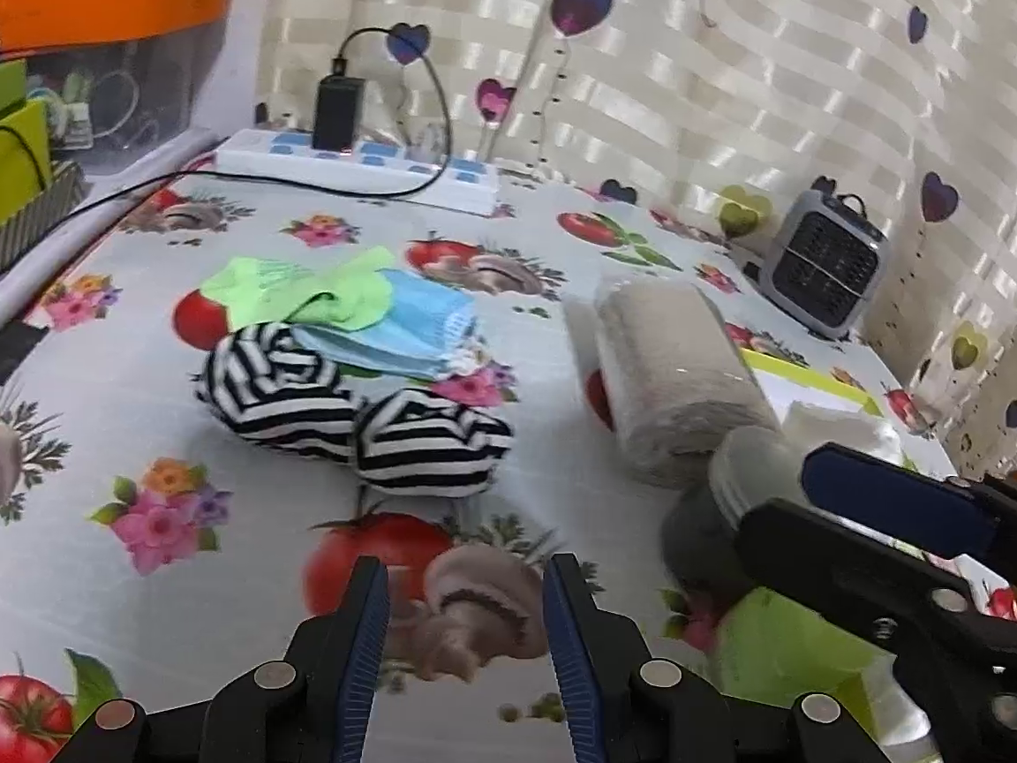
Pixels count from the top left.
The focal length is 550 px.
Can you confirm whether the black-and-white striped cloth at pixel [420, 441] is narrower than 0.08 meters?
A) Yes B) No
A)
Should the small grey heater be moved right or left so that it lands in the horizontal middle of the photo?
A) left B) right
A)
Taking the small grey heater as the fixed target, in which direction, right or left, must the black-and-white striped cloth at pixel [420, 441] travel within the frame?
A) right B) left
A)
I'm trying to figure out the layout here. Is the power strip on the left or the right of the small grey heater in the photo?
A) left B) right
A)
